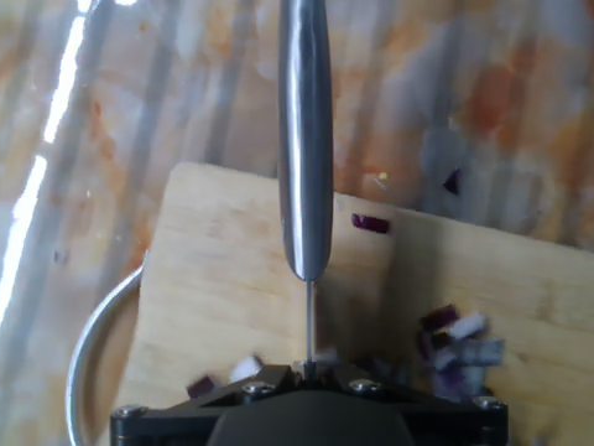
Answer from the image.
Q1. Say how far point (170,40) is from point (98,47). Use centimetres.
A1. That's roughly 4.1 centimetres.

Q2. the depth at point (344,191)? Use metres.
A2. About 0.306 metres from the camera.

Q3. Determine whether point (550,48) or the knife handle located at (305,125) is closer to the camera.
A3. The knife handle located at (305,125) is nearer.

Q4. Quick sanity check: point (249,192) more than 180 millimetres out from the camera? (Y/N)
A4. Y

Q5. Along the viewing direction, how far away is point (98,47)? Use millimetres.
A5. Around 324 millimetres.

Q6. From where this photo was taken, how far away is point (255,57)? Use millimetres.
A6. That's 316 millimetres.

